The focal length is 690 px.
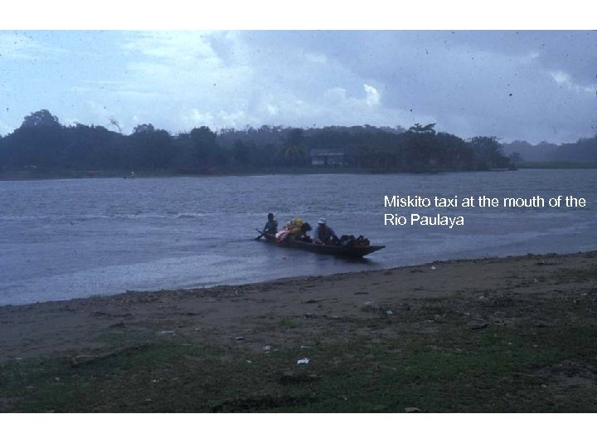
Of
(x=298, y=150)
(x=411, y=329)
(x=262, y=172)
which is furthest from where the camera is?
(x=262, y=172)

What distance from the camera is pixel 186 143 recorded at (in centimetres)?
5062

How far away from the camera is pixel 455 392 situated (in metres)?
5.87

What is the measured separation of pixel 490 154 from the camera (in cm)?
3344

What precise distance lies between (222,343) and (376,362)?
74.4 inches

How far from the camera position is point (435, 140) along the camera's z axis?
2912 centimetres

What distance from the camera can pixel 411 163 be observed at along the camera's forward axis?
3519 centimetres

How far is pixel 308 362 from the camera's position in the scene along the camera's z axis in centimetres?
676

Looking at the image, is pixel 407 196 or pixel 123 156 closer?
pixel 407 196

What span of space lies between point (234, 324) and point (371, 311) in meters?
1.88

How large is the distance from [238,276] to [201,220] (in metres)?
18.3

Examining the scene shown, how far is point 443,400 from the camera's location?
5711mm

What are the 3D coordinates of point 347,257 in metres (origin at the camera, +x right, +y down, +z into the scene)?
(1.41, 0.96, 19.62)

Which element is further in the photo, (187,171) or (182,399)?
(187,171)

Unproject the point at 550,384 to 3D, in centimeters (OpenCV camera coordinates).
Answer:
(220, 140, 602)

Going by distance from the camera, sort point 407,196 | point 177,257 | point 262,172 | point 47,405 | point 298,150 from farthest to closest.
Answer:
point 262,172 → point 298,150 → point 407,196 → point 177,257 → point 47,405

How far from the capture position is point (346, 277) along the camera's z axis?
1462cm

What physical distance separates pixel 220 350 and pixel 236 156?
44598 mm

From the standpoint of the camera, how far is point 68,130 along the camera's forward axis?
146 ft

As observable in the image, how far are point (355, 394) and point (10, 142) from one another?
116 feet

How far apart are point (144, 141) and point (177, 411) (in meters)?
48.8

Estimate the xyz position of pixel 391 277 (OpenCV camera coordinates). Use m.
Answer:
(1.88, 1.08, 13.85)

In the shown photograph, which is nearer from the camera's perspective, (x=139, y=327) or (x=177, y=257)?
(x=139, y=327)
